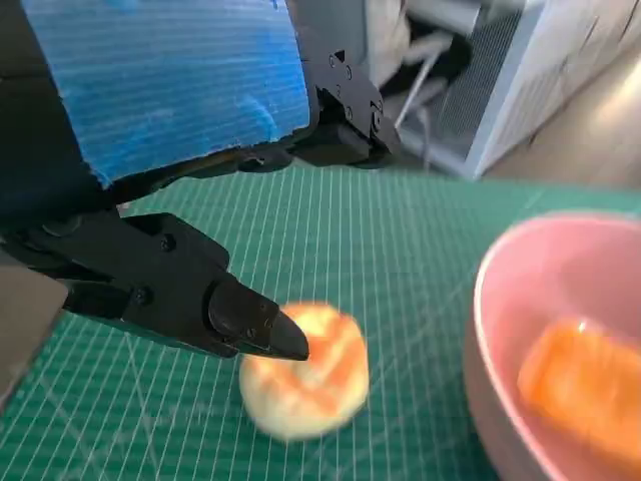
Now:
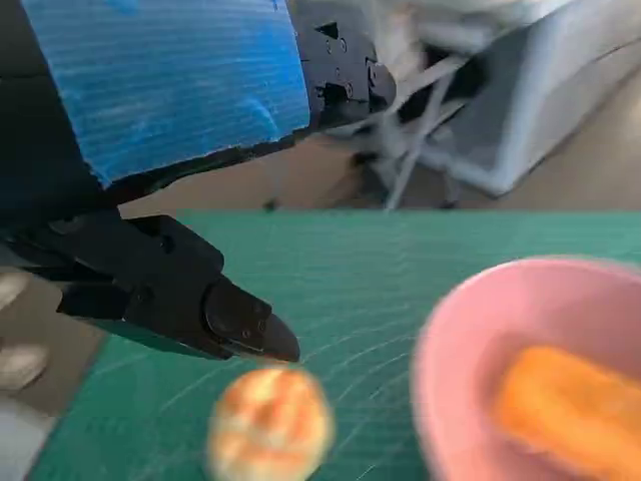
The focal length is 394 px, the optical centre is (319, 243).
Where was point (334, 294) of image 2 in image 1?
[341, 254]
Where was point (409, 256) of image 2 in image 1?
[417, 219]
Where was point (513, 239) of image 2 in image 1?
[519, 209]
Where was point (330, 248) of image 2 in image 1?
[333, 207]
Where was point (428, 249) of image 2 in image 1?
[435, 214]
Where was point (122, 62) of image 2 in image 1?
on the gripper
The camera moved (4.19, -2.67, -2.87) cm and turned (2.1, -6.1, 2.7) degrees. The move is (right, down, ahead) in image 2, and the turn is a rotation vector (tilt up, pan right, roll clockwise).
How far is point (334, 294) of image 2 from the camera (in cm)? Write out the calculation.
In image 1: (341, 254)
Lens distortion: small
Corrected for the turn = (341, 254) rotated by (-2.1, 6.1, -2.7) degrees = (384, 267)
Parallax in x = 384 - 334 = 50 px
Pixels from centre = 384 - 319 = 65 px
Depth = (focal length · move right - pixels from centre · move ahead) / parallax = (394 · 4.19 - 65 · (-2.87)) / 50 = (1650.86 - (-186.55)) / 50 = 1837.41 / 50 = 36.7 cm
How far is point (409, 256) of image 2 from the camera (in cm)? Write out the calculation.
In image 1: (417, 219)
Lens distortion: small
Corrected for the turn = (417, 219) rotated by (-2.1, 6.1, -2.7) degrees = (462, 227)
Parallax in x = 462 - 409 = 53 px
Pixels from centre = 462 - 319 = 143 px
Depth = (focal length · move right - pixels from centre · move ahead) / parallax = (394 · 4.19 - 143 · (-2.87)) / 53 = (1650.86 - (-410.41)) / 53 = 2061.27 / 53 = 38.9 cm
